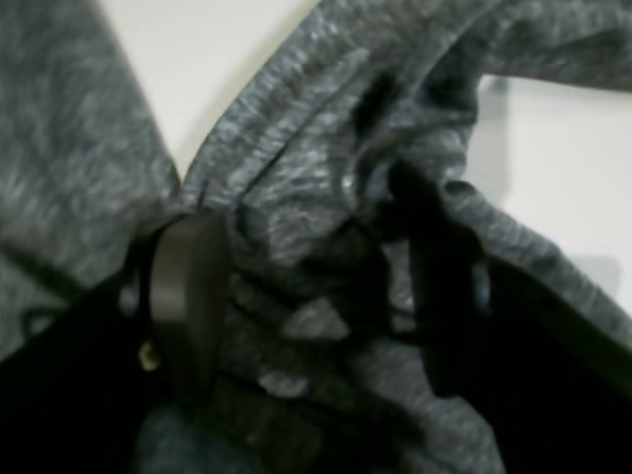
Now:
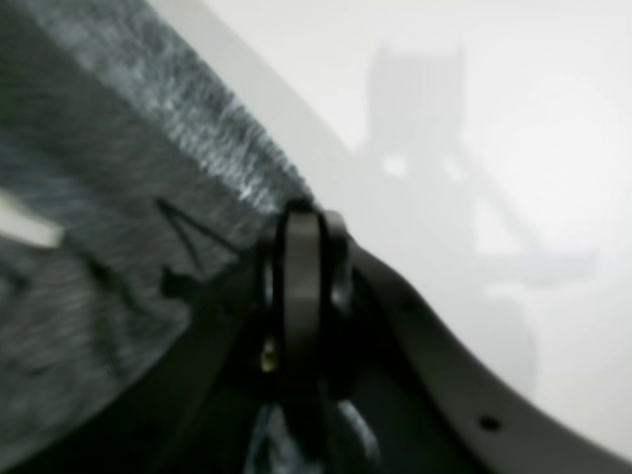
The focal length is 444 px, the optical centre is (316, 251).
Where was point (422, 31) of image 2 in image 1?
out of view
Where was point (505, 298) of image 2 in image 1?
out of view
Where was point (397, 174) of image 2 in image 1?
out of view
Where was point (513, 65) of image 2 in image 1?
out of view
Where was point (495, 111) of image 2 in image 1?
out of view
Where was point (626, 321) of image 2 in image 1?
out of view
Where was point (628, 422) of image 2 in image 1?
out of view
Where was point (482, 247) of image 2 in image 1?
out of view
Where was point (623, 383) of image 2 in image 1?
out of view
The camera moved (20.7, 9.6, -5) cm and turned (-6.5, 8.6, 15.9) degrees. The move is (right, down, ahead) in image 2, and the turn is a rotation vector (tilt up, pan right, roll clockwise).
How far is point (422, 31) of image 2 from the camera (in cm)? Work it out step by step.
In image 1: out of view, so can't triangulate
Depth: about 19.3 cm
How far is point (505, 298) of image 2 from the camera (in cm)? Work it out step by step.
In image 1: out of view, so can't triangulate
Depth: about 21.1 cm
